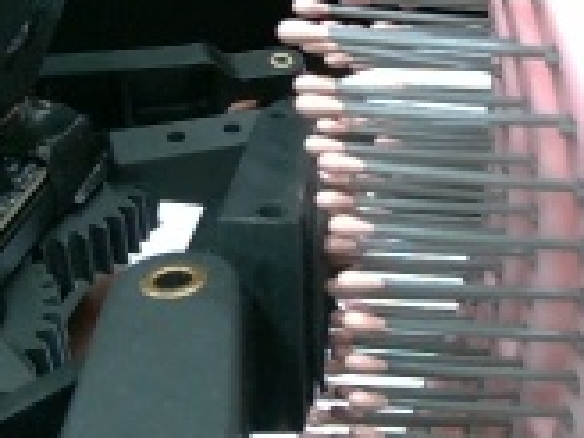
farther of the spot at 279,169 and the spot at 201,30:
the spot at 201,30
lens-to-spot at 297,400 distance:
8.6 cm
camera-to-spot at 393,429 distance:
9.3 cm
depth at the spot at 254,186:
8.5 cm
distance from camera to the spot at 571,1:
6.9 cm
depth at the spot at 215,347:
6.7 cm
